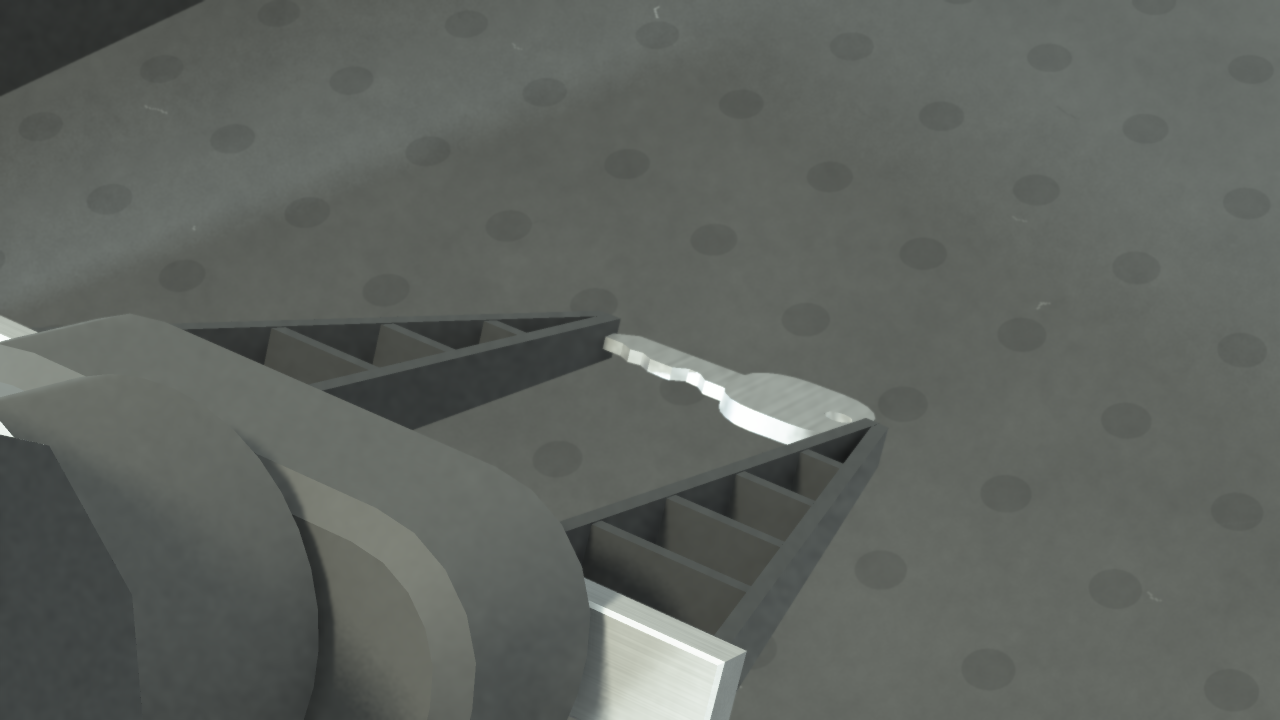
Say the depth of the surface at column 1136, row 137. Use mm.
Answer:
885
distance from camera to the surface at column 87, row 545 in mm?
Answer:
252
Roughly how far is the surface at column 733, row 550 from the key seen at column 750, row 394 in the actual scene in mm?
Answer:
63
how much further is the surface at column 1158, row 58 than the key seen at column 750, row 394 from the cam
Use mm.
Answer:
455
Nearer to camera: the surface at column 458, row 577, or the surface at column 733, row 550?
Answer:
surface at column 458, row 577
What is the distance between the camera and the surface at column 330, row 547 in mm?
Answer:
333
